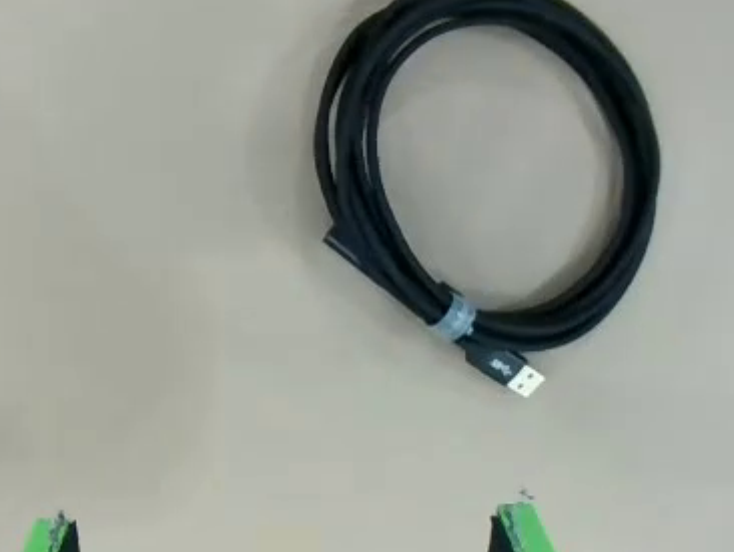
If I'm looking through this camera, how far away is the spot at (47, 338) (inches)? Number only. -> 10.1
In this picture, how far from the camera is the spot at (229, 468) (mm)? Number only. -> 274
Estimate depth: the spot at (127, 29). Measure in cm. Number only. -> 26.0
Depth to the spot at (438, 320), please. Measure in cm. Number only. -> 27.5
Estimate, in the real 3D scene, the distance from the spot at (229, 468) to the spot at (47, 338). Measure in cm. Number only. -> 8.8
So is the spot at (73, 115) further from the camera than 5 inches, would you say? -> yes
